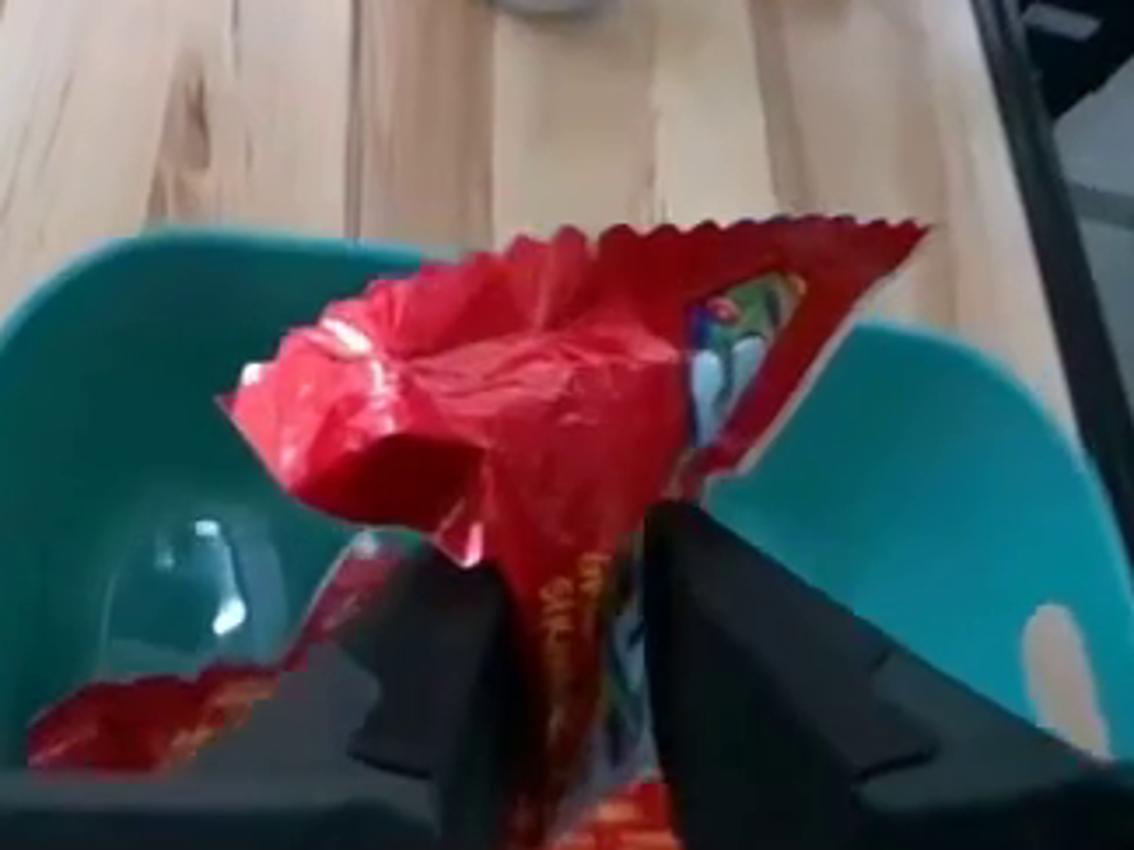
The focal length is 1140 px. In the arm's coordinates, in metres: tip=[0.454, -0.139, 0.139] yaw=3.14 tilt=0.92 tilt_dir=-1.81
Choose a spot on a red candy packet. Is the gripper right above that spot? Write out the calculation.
Red candy packet: pixel (547, 386)
Going straight down, the gripper lands at: (587, 557)
Error right in the image ≈ -0.011 m
Error up in the image ≈ 0.006 m
Image right, in the arm's axes = (cos(yaw), sin(yaw)) = (cos(3.14), sin(3.14)) = (-1.000, 0.002)
Image up, in the arm's axes = (-sin(yaw), cos(yaw)) = (-0.002, -1.000)
Move = error right × image right + error up × image up = -0.011 × (-1.000, 0.002) + 0.006 × (-0.002, -1.000) = (0.011, -0.006) m
Target = tip + move = (0.454, -0.139) + (0.011, -0.006) = (0.465, -0.145) m
Distance to move = √(0.011² + (-0.006)²) = 0.013 m
Lined up (within 0.02 m)? 0.013 < 0.02, so yes
